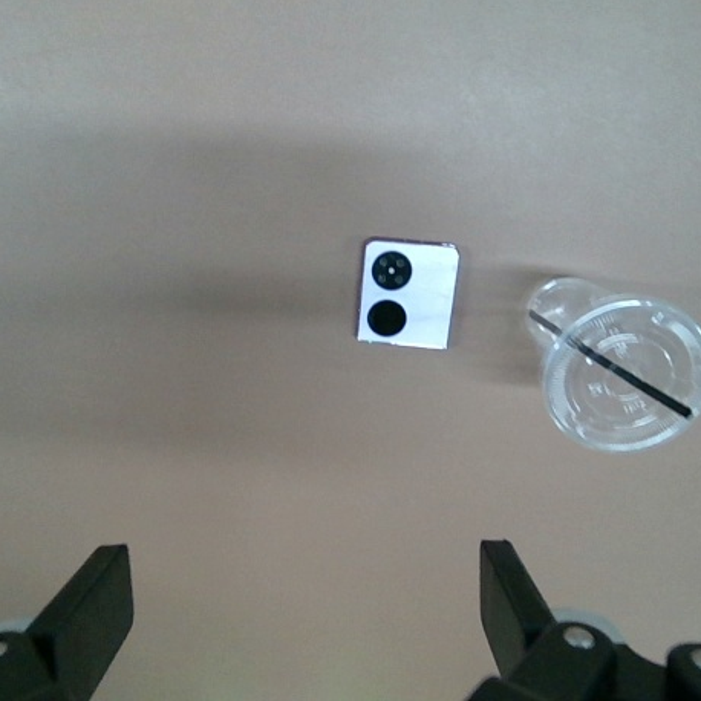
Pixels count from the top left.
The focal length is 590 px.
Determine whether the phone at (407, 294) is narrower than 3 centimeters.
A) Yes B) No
B
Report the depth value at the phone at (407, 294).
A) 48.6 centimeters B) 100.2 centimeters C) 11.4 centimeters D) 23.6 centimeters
A
